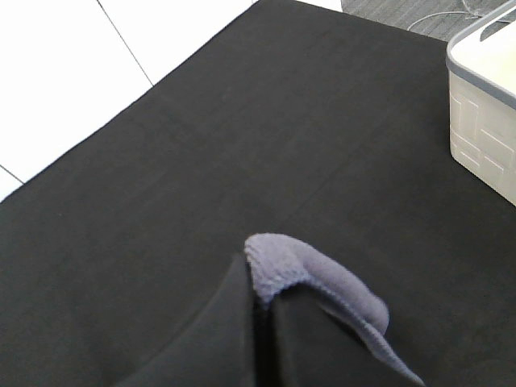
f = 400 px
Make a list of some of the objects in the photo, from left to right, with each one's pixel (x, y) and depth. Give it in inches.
1. white cable: [472, 14]; 75.9 in
2. white plastic basket: [482, 74]; 19.4 in

